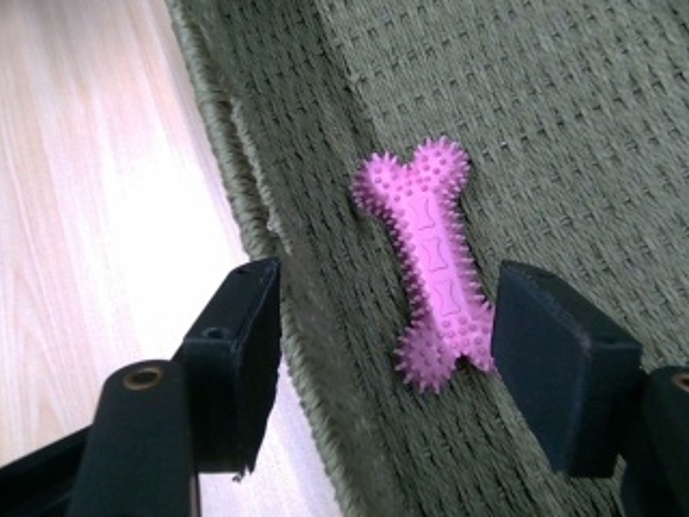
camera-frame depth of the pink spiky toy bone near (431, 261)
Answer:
about 0.214 metres
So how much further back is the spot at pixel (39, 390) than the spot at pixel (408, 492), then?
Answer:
about 0.051 metres
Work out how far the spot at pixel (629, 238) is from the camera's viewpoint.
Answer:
about 0.229 metres
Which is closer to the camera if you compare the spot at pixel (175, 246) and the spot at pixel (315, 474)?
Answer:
the spot at pixel (315, 474)
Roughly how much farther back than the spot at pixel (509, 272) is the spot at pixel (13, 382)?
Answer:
about 0.179 metres
